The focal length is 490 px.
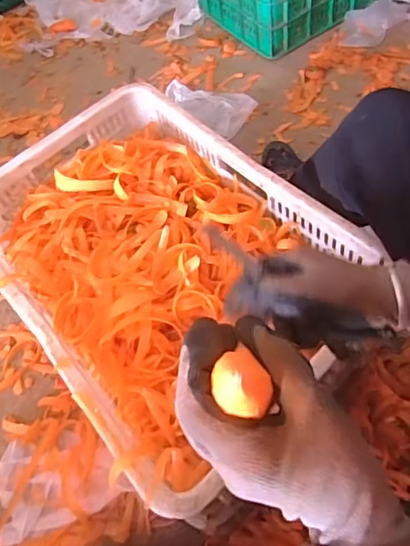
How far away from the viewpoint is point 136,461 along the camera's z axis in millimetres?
534

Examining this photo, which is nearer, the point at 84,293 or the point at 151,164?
the point at 84,293

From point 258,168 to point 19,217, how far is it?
372 millimetres

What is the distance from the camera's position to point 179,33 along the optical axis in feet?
3.89

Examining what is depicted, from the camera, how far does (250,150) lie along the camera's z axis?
0.99 metres

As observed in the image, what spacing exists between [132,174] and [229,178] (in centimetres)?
15.2

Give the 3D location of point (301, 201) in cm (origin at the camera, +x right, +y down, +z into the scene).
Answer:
(12.7, -10.0, 63.2)

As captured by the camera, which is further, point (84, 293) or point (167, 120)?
point (167, 120)

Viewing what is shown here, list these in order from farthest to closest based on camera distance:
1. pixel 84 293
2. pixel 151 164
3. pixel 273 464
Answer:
pixel 151 164 > pixel 84 293 > pixel 273 464

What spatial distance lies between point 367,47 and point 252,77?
11.46 inches

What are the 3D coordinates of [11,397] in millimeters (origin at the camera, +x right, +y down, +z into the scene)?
(-303, 175, 872)

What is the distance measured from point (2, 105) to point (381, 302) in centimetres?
108.0

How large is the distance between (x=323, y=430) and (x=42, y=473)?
2.016 feet

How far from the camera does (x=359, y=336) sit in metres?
0.45

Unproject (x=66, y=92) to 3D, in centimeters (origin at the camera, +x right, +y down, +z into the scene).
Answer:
(-34.4, -45.5, 115.9)

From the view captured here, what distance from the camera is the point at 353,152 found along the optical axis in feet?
1.70

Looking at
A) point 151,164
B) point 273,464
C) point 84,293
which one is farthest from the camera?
point 151,164

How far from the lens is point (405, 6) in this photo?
3.684 ft

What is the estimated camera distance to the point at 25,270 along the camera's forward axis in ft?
2.37

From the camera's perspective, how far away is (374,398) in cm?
75.6

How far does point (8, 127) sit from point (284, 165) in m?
0.67

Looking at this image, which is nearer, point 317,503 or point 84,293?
point 317,503

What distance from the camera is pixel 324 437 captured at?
299mm
